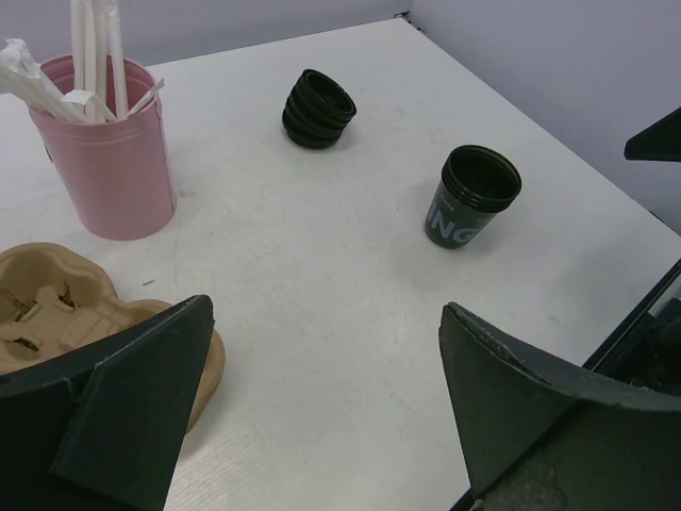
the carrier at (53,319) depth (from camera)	14 inches
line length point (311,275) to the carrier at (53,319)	10 inches
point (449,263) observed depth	21 inches
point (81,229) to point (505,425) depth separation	14 inches
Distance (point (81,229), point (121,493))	17 inches
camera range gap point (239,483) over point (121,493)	10 inches
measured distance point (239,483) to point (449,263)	14 inches
